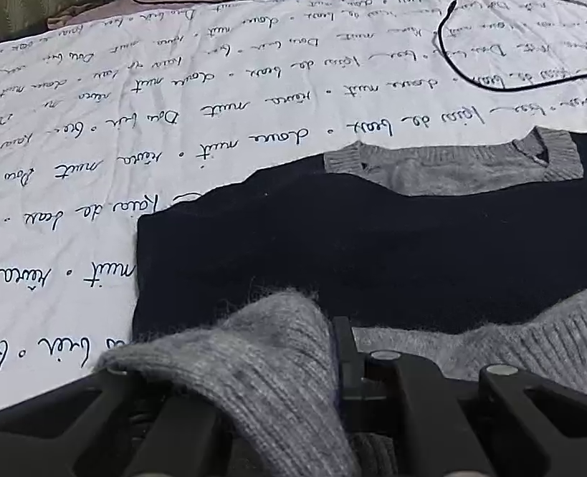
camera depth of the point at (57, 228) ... 0.39 m
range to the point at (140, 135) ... 0.48 m
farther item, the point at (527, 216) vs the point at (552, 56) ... The point at (552, 56)
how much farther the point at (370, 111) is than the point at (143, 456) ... 0.40 m
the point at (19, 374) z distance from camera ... 0.29 m
